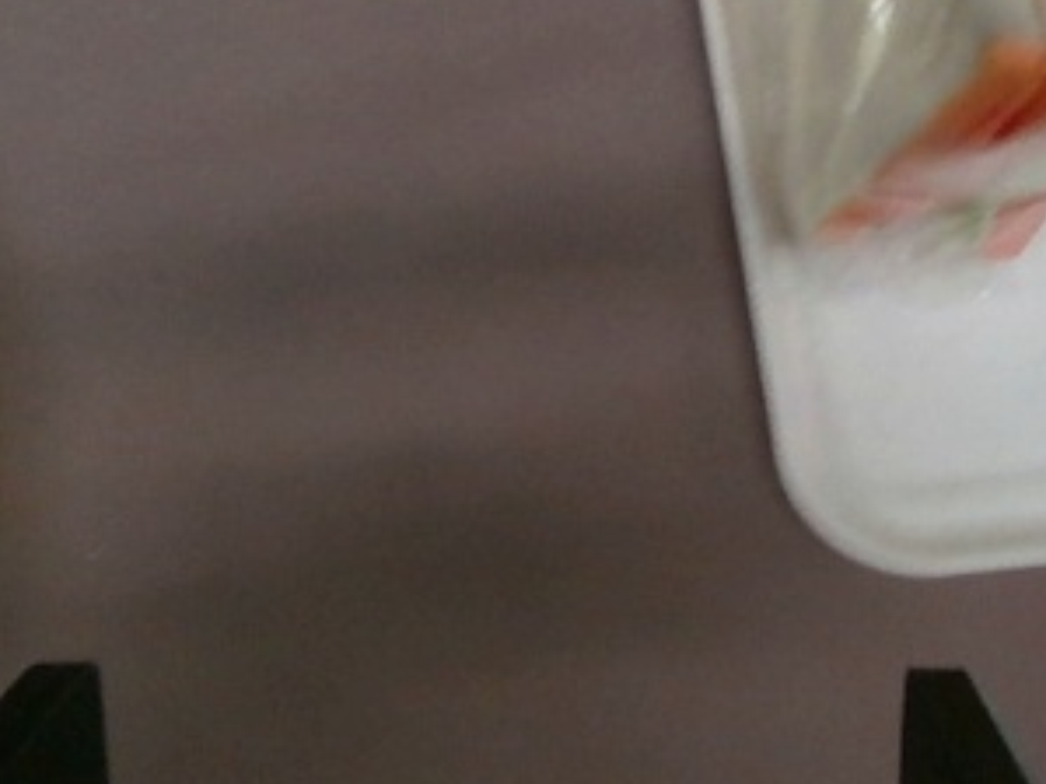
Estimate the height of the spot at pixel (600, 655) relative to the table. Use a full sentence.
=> Measured up from the table, the spot at pixel (600, 655) is at 0.0 cm.
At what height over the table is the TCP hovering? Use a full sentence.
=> To bring its tips level with the table, the hand must descend 16.3 cm.
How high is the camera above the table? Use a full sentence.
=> The lens's height over the table is 30.9 cm.
